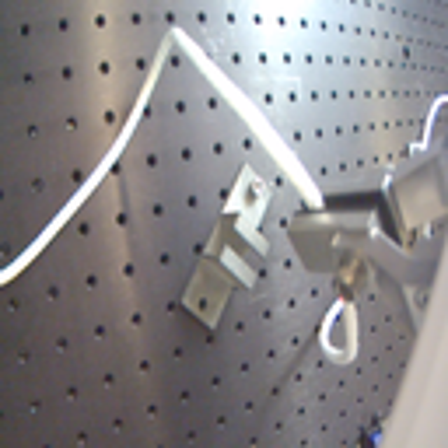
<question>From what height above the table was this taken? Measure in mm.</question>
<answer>The camera is at 228 millimeters.</answer>
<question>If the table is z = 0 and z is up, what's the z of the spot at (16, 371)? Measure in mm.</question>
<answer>Its height is 0 millimeters.</answer>
